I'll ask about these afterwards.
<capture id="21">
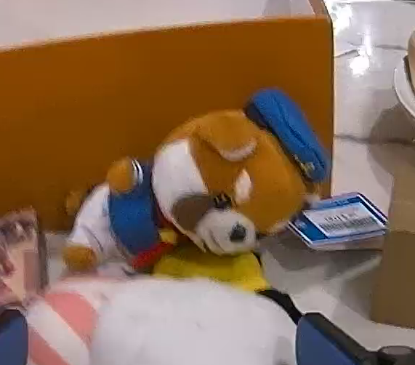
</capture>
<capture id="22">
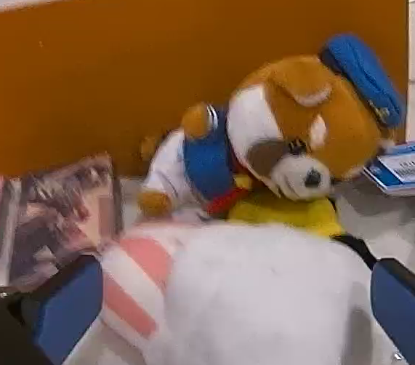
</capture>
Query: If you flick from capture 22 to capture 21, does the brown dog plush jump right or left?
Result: Left
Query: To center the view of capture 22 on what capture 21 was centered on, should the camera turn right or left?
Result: Right
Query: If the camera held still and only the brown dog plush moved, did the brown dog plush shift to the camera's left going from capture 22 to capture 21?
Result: Yes
